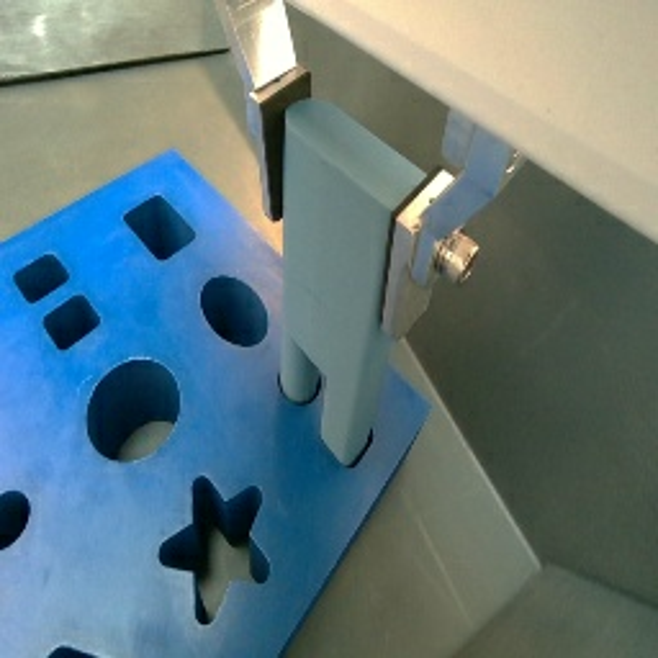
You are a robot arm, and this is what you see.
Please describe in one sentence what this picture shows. A gripper with metal fingers holds a grey-green two-pronged piece with its prongs at two holes in a blue board, which also has round, square and star-shaped openings and rests on a grey surface.
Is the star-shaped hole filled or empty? The star-shaped hole is empty.
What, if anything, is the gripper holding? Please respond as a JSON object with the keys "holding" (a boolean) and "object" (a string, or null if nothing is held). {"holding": true, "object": "grey-green block with two prongs"}
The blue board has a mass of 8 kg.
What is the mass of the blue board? The blue board has a mass of 8 kg.
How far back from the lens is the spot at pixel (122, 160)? It's 0.358 metres away.
